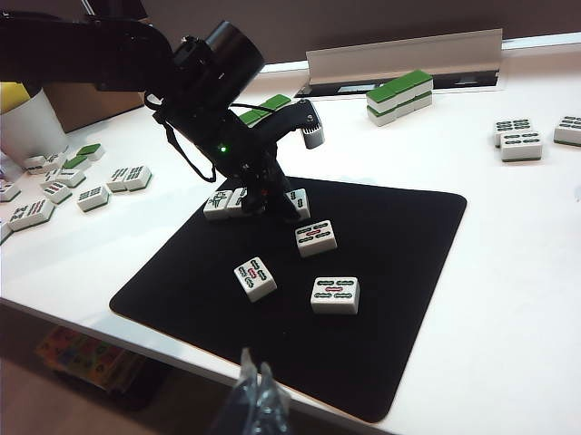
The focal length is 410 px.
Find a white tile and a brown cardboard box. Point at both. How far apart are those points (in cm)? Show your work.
White tile: at (257, 281), depth ≈ 44.1 cm
Brown cardboard box: at (79, 104), depth ≈ 102.0 cm
Difference in the image plane ≈ 60.0 cm
Depth difference = 102.0 − 44.1 = 57.9 cm
Distance = √(difference in the image plane² + depth difference²) = √(60.0² + 57.9²) = 83.4 cm
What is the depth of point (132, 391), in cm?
124.5
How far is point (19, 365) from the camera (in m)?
1.57
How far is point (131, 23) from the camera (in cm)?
35.7
